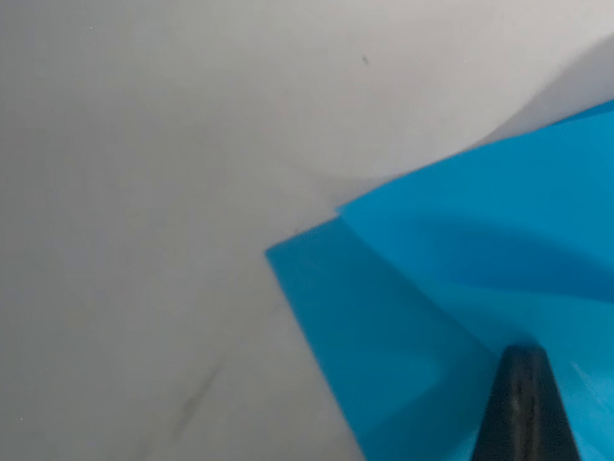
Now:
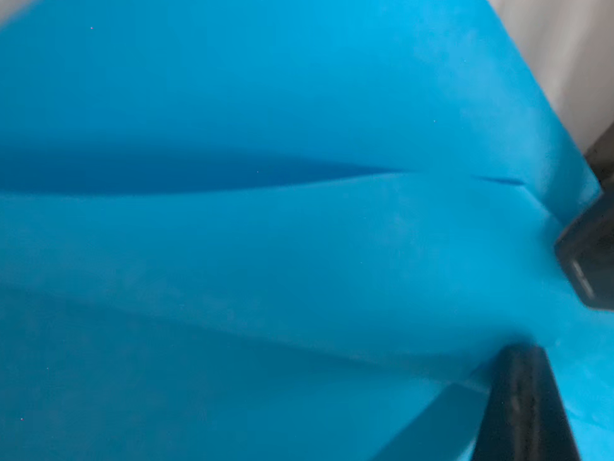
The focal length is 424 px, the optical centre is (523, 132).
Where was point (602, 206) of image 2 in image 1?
moved
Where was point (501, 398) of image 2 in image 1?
on the gripper
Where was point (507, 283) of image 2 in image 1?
out of view
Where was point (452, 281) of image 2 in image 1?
out of view
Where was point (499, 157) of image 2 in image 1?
out of view
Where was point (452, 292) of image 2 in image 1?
out of view
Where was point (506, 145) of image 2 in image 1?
out of view
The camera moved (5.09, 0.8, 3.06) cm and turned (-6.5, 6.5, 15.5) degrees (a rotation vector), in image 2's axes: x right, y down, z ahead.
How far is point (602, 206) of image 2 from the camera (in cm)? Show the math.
Match in image 1: it moved, so can't triangulate
Depth by eye ≈ 7.5 cm
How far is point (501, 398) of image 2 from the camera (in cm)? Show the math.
Match in image 1: it moves with the camera, so can't triangulate
Depth by eye ≈ 7.7 cm
